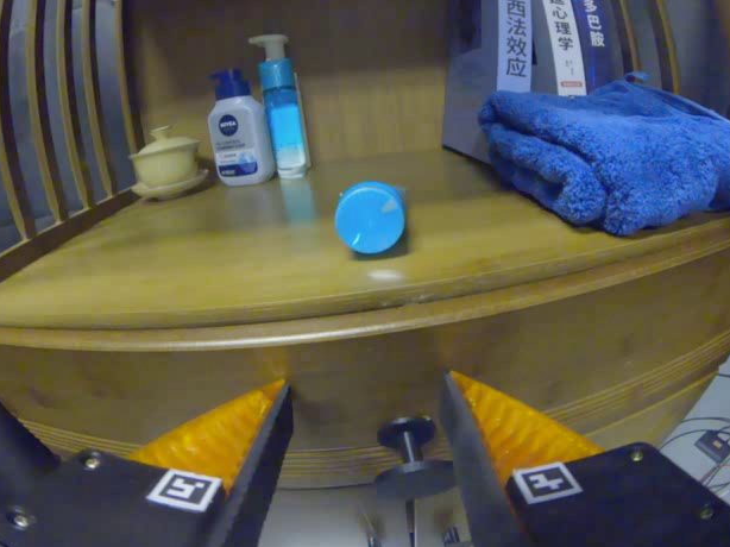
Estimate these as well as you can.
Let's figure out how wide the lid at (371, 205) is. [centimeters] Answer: ~3.1 cm
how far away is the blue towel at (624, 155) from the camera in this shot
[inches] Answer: ~5.9 in
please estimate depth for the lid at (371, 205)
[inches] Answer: ~6.8 in
